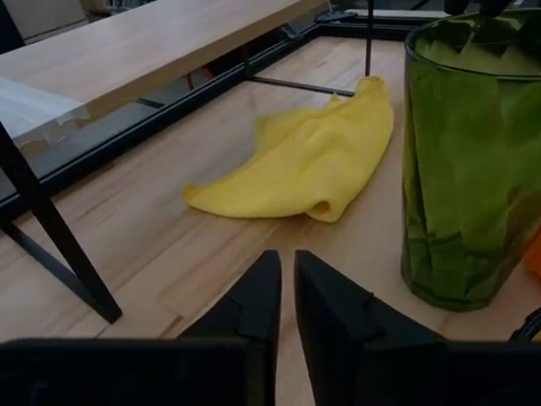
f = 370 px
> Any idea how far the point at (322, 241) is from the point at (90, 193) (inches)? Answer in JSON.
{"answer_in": 10.3}
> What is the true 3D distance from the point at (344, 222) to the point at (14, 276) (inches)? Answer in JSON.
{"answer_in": 11.3}
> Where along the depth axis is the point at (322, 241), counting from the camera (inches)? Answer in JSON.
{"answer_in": 11.7}
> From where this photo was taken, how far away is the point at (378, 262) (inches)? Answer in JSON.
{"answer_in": 10.8}
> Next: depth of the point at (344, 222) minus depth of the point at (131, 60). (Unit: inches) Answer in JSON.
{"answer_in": 2.6}
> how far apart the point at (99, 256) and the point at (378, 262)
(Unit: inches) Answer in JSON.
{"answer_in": 9.2}
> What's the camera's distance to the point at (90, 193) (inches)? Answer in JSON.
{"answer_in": 15.4}
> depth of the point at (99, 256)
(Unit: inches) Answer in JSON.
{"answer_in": 12.3}
